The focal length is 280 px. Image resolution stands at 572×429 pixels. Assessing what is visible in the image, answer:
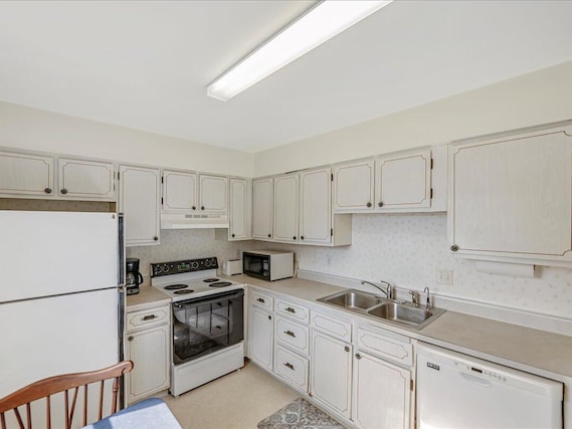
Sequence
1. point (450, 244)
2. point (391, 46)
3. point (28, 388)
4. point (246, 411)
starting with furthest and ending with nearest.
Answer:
1. point (246, 411)
2. point (450, 244)
3. point (391, 46)
4. point (28, 388)

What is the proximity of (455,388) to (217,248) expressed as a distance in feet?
8.79

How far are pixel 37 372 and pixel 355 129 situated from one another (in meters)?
2.92

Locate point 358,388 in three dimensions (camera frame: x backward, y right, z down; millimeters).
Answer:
(-2073, 527, 1282)

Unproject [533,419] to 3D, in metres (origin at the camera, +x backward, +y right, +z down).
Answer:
(-1.39, 1.19, 0.99)

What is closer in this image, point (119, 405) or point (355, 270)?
point (119, 405)

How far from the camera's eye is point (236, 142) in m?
3.16

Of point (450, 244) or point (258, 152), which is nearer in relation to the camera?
point (450, 244)

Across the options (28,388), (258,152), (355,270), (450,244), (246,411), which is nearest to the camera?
(28,388)

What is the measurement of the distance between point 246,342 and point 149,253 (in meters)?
1.42

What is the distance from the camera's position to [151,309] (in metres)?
2.37

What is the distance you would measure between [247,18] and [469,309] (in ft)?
7.70

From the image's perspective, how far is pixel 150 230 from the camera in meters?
2.68

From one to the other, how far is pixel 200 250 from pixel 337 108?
2.22 meters

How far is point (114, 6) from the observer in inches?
44.7

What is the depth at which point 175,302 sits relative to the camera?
2.48 meters

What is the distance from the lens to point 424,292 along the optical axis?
7.64ft

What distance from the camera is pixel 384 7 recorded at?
1.17 metres

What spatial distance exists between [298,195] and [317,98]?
45.8 inches

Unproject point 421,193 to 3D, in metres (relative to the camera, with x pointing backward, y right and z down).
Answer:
(-2.10, 1.00, -0.15)

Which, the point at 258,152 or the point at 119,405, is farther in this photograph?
the point at 258,152

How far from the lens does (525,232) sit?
5.56 feet

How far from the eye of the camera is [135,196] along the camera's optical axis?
259 cm
